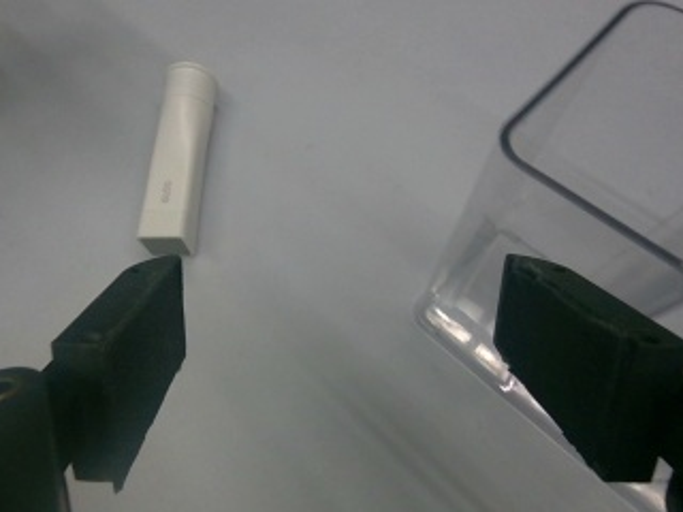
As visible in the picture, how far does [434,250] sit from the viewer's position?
19.3 centimetres

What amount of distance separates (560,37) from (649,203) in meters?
0.10

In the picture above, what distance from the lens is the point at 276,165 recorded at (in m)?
0.21

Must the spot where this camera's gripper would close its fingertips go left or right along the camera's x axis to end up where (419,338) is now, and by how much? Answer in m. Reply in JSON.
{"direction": "right", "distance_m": 0.031}

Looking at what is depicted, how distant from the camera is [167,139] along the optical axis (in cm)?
19.1

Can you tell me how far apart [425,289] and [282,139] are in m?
0.10

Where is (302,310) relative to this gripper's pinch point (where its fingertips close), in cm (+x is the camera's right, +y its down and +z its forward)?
(-1.4, 1.3, 6.7)

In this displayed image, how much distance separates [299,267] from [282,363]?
0.130 ft

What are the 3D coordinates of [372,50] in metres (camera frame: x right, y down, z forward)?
(0.016, -0.109, 0.247)

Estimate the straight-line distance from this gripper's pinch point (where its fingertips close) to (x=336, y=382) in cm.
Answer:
6.6

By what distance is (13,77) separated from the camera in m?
0.23

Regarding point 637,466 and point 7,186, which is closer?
point 637,466

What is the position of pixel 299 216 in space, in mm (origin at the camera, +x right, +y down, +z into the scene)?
(-18, -17, 199)

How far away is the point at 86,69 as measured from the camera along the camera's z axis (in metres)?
0.24

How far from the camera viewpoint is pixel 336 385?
16.7 cm

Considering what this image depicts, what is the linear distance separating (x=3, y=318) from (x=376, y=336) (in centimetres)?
15.0

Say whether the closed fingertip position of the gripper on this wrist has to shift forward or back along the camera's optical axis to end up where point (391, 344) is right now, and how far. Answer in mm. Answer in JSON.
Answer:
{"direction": "forward", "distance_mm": 62}

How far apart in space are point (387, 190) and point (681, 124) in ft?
0.46

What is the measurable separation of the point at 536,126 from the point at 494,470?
0.499 feet

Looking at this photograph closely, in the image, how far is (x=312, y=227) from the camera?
0.20m

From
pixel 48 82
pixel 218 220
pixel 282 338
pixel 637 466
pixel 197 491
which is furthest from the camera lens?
pixel 48 82

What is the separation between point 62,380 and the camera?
0.06m

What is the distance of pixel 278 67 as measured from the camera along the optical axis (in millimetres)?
241

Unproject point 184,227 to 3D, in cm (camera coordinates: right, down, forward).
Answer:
(-6.1, -1.1, 17.6)

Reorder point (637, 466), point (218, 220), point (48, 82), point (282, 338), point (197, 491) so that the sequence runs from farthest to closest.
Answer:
1. point (48, 82)
2. point (218, 220)
3. point (282, 338)
4. point (197, 491)
5. point (637, 466)

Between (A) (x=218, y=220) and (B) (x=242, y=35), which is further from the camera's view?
(B) (x=242, y=35)

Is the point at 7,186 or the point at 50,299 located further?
the point at 7,186
